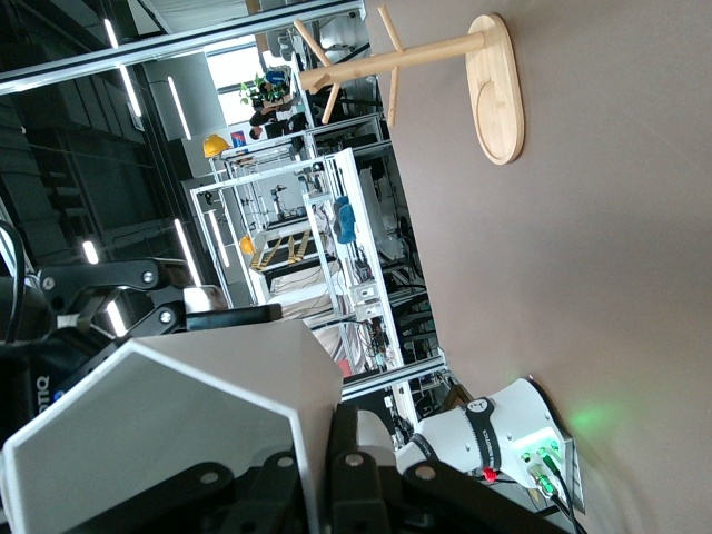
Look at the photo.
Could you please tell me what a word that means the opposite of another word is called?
A word that means the opposite of another word is called an antonym.

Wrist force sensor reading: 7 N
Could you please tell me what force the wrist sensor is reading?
7 N

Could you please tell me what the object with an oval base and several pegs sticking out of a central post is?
A mug tree or peg stand

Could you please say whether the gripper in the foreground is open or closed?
It can't be clearly determined

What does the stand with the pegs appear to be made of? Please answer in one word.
Wood

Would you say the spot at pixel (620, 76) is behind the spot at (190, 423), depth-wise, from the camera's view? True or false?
true

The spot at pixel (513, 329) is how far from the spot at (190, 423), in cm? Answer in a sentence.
They're about 81.7 centimeters apart.

